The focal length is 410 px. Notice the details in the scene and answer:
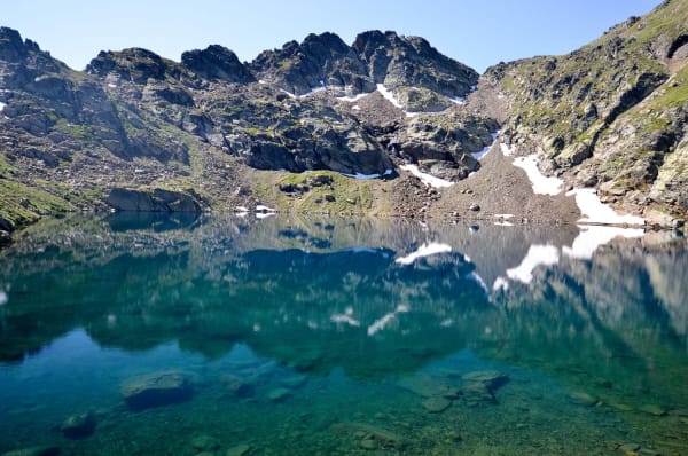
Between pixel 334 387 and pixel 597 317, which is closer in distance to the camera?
pixel 334 387

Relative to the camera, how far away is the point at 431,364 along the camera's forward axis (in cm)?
2370

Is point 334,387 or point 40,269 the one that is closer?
point 334,387

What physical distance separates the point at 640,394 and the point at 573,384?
276 centimetres

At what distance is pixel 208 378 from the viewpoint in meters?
20.4

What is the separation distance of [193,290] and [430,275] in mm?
29095

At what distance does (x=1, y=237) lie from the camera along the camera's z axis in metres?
60.5

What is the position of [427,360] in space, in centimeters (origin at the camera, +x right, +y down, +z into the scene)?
(497, 792, 2450)

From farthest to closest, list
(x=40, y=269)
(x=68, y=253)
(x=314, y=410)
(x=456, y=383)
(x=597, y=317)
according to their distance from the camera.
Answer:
(x=68, y=253) > (x=40, y=269) > (x=597, y=317) > (x=456, y=383) > (x=314, y=410)

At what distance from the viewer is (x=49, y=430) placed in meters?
14.9

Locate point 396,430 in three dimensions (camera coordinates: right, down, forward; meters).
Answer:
(2.05, 7.96, 16.11)

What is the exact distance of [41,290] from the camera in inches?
1433

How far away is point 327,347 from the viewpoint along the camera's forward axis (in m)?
26.0

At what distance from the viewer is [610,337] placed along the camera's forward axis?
29.1m

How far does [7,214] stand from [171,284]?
195 feet

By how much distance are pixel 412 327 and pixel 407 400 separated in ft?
43.0

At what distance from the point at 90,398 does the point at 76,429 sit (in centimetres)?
276

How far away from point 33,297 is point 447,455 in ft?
116

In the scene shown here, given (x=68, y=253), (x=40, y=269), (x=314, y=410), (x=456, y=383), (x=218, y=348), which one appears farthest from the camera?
(x=68, y=253)

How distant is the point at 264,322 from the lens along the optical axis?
3106 centimetres

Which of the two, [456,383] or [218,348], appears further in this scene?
[218,348]

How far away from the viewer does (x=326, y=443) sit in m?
14.9

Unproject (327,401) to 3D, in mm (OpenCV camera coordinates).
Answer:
(-752, 7855, 18516)
